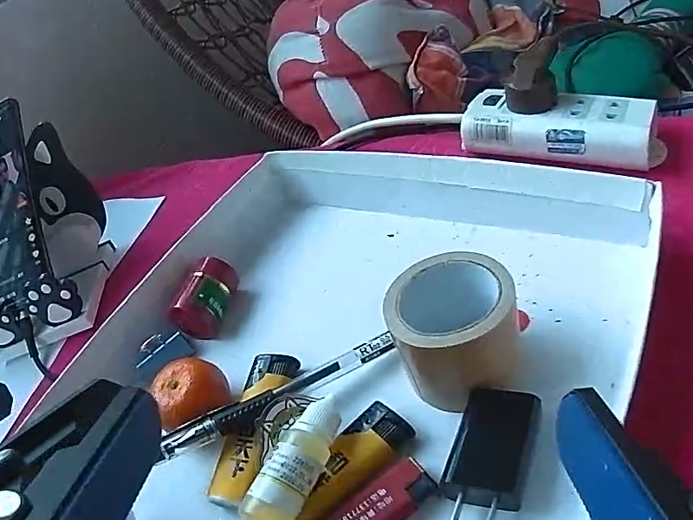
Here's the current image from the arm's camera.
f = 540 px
Let's figure out how wide the tape roll is. Approx. 4.6 cm
Need to know the nearer one: the small dropper bottle near 288,476 or the white power strip. The small dropper bottle
Next, the distance between the tape roll near 451,308 and the white power strip near 586,127. Approx. 15.4 cm
